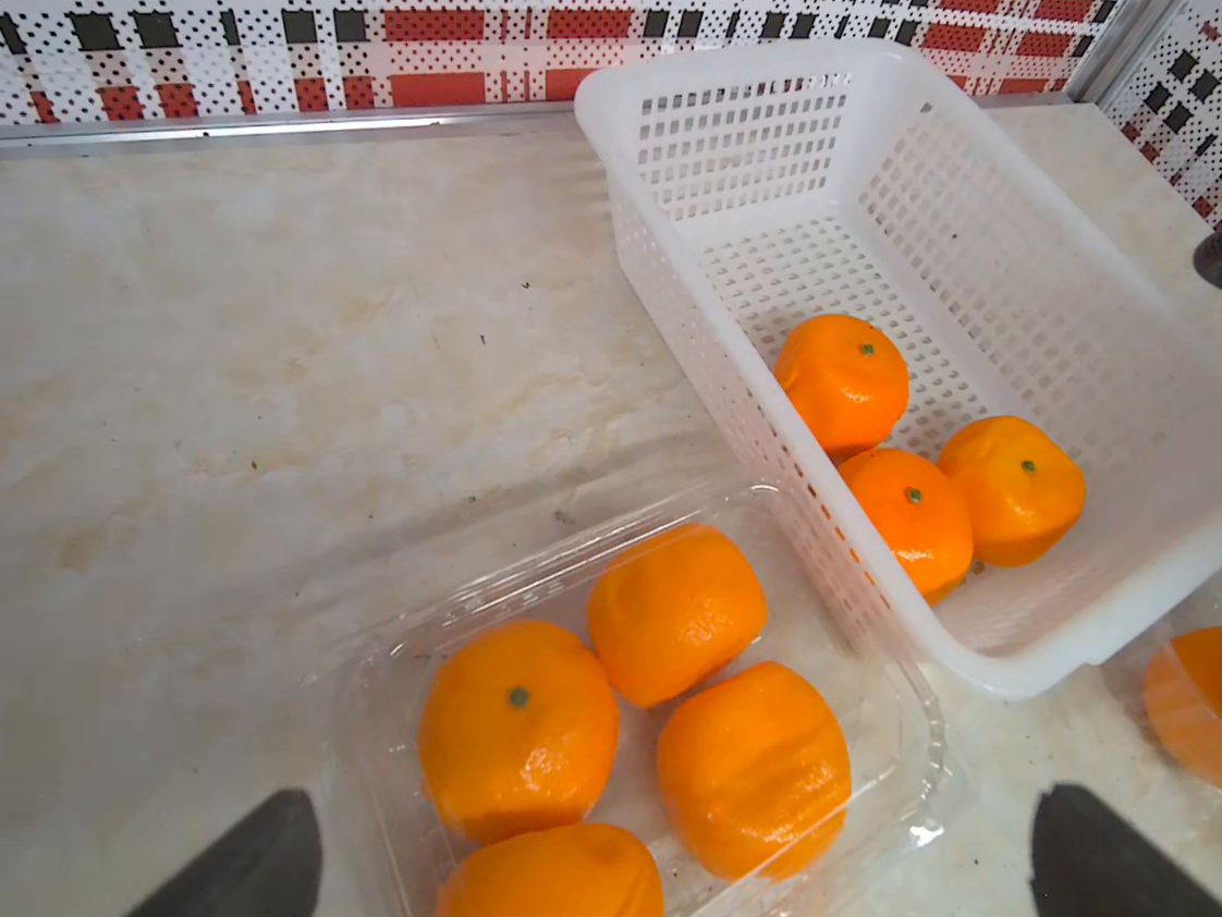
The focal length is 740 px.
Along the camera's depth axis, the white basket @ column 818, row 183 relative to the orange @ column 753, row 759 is farther.
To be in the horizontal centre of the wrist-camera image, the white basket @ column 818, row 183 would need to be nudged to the left.
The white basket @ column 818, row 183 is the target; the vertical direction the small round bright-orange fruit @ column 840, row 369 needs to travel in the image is up.
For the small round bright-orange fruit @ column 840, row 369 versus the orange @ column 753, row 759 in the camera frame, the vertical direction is up.
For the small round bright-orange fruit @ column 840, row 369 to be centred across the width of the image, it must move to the left.
